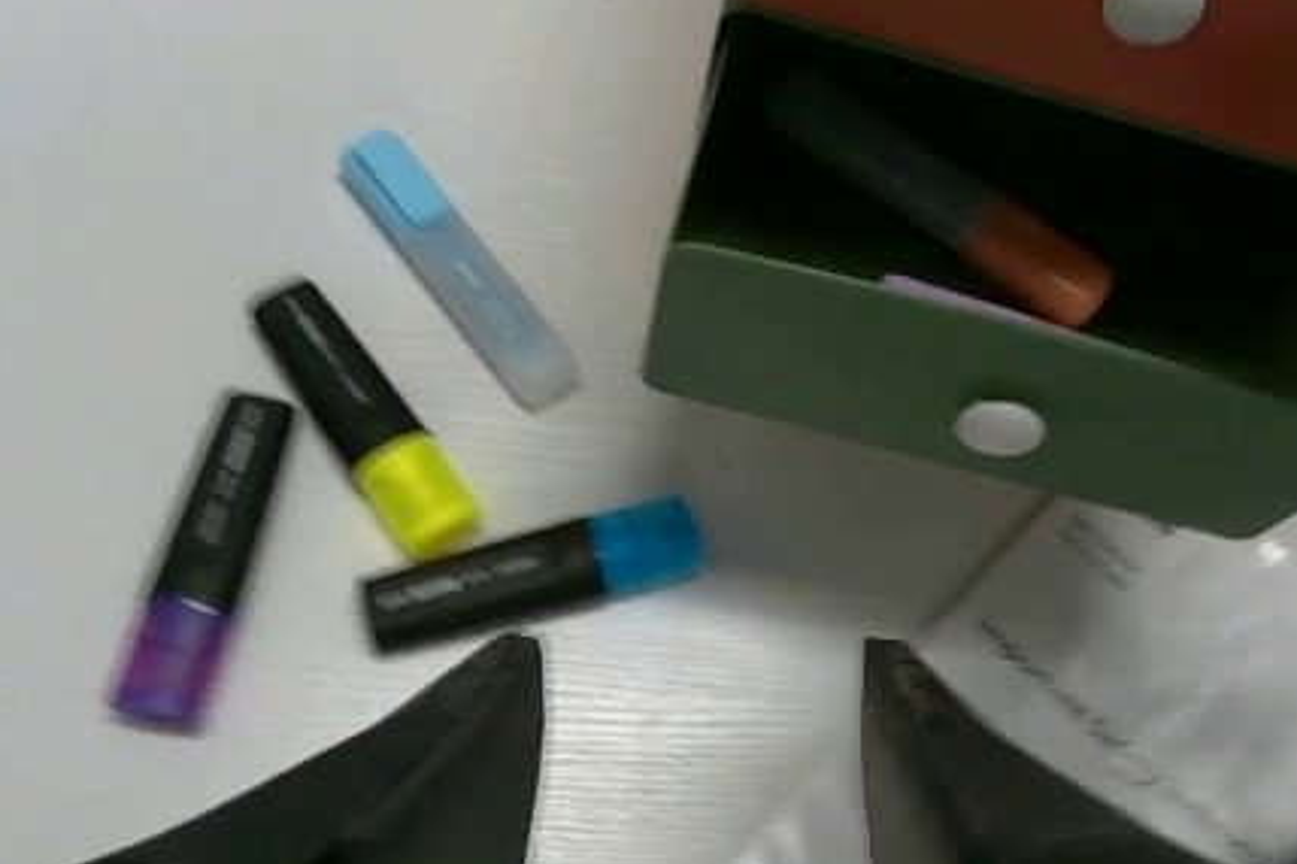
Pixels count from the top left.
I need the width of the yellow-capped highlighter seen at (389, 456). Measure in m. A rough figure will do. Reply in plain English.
From the image, the width of the yellow-capped highlighter seen at (389, 456) is estimated at 0.03 m.
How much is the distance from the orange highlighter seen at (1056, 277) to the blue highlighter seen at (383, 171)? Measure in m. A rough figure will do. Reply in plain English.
The blue highlighter seen at (383, 171) lies at a distance from the orange highlighter seen at (1056, 277) of about 0.23 m.
